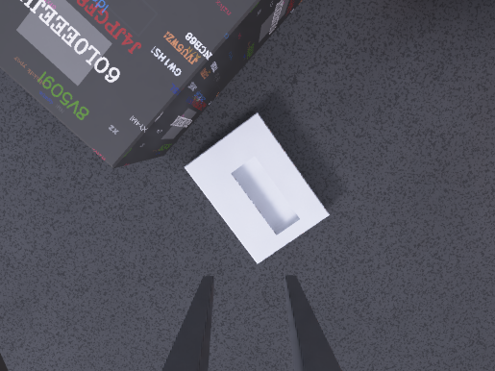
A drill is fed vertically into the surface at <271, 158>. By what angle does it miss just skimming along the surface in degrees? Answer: 90 deg
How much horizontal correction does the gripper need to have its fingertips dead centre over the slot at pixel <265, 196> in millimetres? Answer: 23 millimeters
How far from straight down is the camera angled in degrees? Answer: 9 deg
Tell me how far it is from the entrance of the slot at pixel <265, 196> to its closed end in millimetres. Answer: 4 millimeters
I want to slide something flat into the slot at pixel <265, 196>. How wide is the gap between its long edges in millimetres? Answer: 16 millimeters
